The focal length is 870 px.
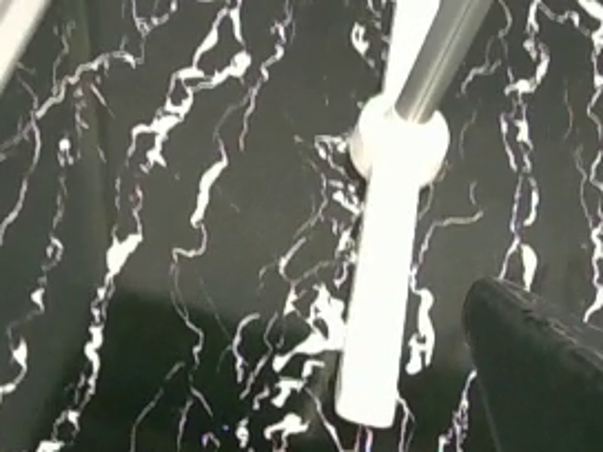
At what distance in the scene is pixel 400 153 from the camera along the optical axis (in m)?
0.524

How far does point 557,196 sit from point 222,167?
0.212m

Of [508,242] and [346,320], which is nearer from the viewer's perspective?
[346,320]

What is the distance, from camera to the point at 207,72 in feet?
1.874

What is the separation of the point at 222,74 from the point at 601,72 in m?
0.268

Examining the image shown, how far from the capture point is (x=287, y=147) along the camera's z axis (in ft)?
1.802

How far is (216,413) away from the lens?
1.499ft

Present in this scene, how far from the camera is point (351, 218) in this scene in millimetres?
530

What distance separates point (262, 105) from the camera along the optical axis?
0.565 m

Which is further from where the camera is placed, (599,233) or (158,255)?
(599,233)

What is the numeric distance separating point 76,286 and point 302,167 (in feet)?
0.519

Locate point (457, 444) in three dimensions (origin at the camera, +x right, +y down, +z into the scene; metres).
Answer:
(0.081, 0.114, 0.468)

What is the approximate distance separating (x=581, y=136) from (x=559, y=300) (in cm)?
12.8

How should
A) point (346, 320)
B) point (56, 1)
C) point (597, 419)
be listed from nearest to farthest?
point (597, 419), point (346, 320), point (56, 1)

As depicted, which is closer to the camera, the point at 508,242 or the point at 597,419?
the point at 597,419

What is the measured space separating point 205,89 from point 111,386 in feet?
0.687

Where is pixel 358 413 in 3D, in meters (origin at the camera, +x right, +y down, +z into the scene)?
(0.028, 0.094, 0.446)

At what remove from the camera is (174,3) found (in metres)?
0.599

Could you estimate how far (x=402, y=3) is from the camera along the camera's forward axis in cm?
60.1

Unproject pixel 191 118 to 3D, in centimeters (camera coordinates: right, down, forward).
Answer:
(-7.1, -6.9, 55.0)

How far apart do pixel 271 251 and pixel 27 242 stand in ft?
0.465

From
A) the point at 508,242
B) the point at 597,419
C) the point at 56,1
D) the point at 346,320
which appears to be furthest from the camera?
the point at 56,1

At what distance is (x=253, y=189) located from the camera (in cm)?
53.0
